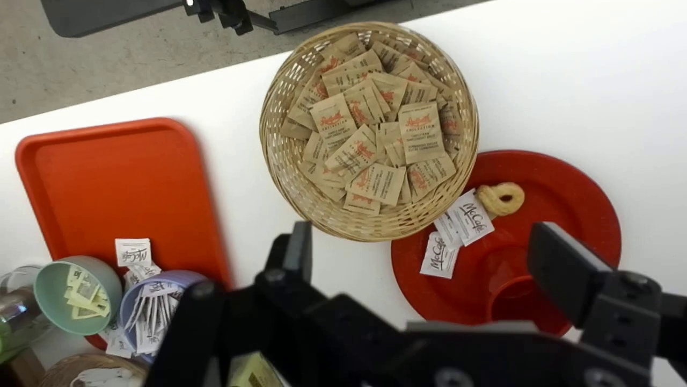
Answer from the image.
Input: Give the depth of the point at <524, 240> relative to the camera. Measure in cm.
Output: Around 49.7 centimetres.
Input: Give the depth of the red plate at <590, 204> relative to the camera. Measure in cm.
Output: Around 46.2 centimetres.
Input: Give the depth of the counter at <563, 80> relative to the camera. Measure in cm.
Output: Around 43.1 centimetres.
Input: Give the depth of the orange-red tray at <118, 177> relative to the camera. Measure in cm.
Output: Around 55.4 centimetres.
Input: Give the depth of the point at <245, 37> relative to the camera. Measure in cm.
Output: Around 136.7 centimetres.
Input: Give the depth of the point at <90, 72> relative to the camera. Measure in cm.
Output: Around 151.6 centimetres.
